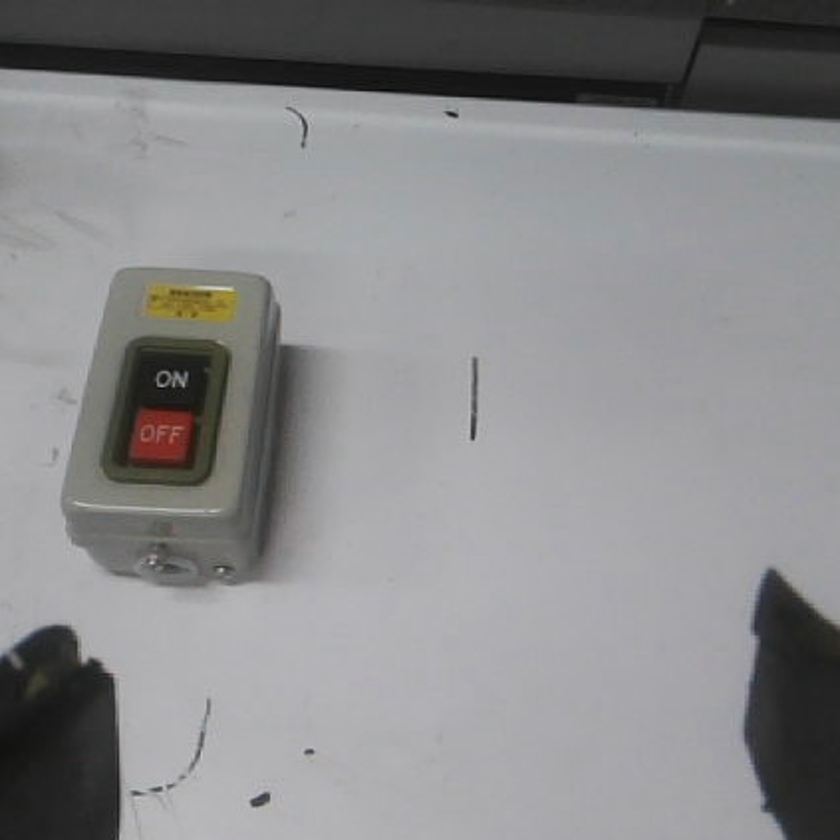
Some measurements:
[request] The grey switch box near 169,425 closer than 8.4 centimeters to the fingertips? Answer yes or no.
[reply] no
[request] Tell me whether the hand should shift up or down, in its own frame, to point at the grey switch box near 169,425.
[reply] down
